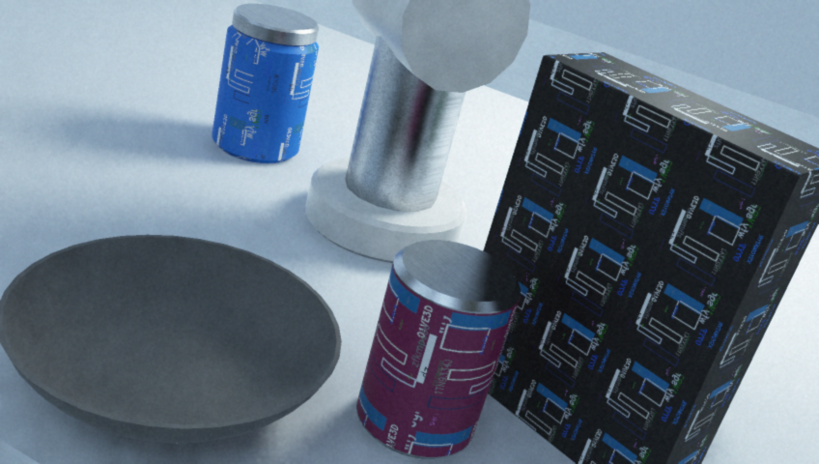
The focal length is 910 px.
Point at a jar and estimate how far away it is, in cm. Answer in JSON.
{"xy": [265, 83], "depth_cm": 79.8}
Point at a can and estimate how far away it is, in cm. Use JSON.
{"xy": [436, 347], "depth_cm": 48.9}
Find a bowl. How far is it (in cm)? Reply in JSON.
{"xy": [168, 336], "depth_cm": 56.8}
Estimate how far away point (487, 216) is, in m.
0.854
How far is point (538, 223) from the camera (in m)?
0.547
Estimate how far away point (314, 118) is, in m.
0.974
